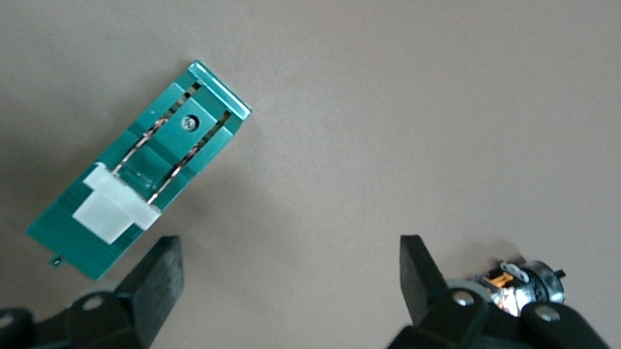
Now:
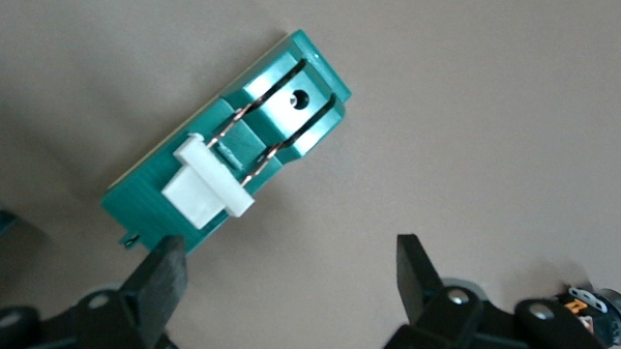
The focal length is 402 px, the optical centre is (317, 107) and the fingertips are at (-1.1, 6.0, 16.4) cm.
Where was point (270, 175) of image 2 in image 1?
[177, 189]
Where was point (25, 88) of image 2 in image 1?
out of view
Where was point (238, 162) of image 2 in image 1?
[149, 180]
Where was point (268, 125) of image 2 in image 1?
[165, 148]
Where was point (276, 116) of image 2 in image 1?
[171, 139]
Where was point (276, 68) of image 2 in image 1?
[167, 99]
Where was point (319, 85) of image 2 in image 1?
[209, 108]
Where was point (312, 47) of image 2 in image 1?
[209, 73]
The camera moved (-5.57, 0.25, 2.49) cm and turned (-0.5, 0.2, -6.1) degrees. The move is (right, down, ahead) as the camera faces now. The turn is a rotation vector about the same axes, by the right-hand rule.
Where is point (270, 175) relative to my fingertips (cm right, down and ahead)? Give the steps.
Match in image 1: (177, 189)
Lens distortion: small
Without the rotation = (177, 189) rotated by (0.5, -0.2, 6.1) degrees = (168, 170)
Shift in x = 168 - 270 = -102 px
Pixels from centre = 168 - 317 = -149 px
Depth = (focal length * move right - pixels from centre * move ahead) / shift = (402 * (-5.57) - (-149) * 2.49) / (-102) = (-2239.14 - (-371.01)) / (-102) = -1868.13 / (-102) = 18.3 cm
Right of the camera = (x - centre x) * depth / focal length = (270 - 317) * 18.3 / 402 = -2.1 cm
Down from the camera = (y - centre y) * depth / focal length = (175 - 107) * 18.3 / 402 = 3.1 cm
Offset = (right, down, depth) - fingertips = (-2.1, 3.1, 18.3) - (-1.1, 6.0, 16.4) = (-1.0, -2.9, 1.9) cm
Would the fingertips close on that exact spot? no
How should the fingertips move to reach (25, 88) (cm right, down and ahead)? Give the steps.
Match in image 1: out of view, so can't triangulate
Estimated depth ~ 17.7 cm
Right of the camera = (x - centre x) * depth / focal length = (25 - 317) * 17.7 / 402 = -12.9 cm
Down from the camera = (y - centre y) * depth / focal length = (88 - 107) * 17.7 / 402 = -0.8 cm
Offset = (right, down, depth) - fingertips = (-12.9, -0.8, 17.7) - (-1.1, 6.0, 16.4) = (-11.8, -6.8, 1.3) cm
Would the fingertips close on that exact spot? no
